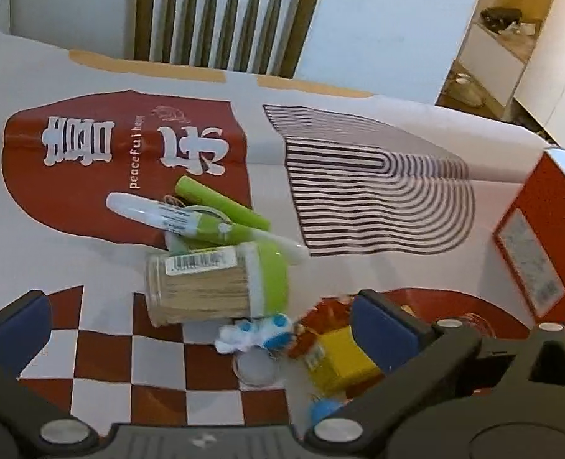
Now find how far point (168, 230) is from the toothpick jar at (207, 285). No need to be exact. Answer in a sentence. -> The segment joining the toothpick jar at (207, 285) and point (168, 230) has a length of 0.07 m.
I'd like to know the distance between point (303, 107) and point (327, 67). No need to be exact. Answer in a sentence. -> The estimated distance from point (327, 67) to point (303, 107) is 0.84 m.
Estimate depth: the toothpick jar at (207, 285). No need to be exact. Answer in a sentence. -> Measured from the camera, the toothpick jar at (207, 285) is 0.26 m away.
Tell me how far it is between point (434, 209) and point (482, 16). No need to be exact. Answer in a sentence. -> The real-world distance between point (434, 209) and point (482, 16) is approximately 2.97 m.
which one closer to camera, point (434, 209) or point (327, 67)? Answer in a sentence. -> Comparing how far point (434, 209) and point (327, 67) are from the camera, the nearer is point (434, 209).
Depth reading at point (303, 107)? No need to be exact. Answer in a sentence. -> Point (303, 107) sits 0.52 m from the camera.
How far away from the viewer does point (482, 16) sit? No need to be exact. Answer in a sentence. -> Relative to the camera, point (482, 16) sits at a depth of 2.75 m.
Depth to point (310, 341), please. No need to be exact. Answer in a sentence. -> By my estimate, point (310, 341) is 0.29 m from the camera.
